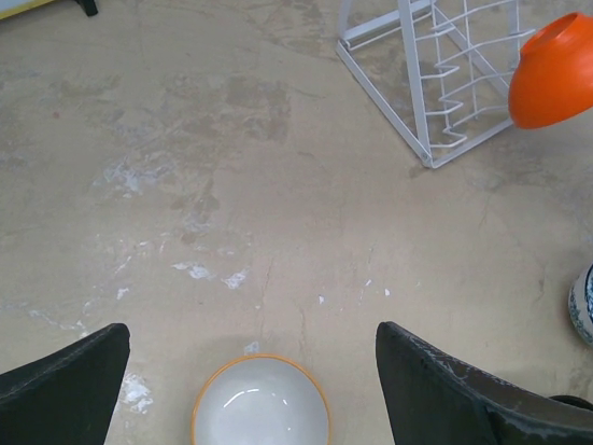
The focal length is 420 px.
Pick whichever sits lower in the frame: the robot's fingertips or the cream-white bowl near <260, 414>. the cream-white bowl near <260, 414>
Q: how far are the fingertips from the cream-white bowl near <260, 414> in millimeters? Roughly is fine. 243 mm
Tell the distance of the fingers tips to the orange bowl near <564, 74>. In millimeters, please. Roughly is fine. 349 mm
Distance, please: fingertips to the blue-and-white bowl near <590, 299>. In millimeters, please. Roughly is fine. 429 mm
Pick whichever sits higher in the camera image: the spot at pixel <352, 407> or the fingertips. the fingertips
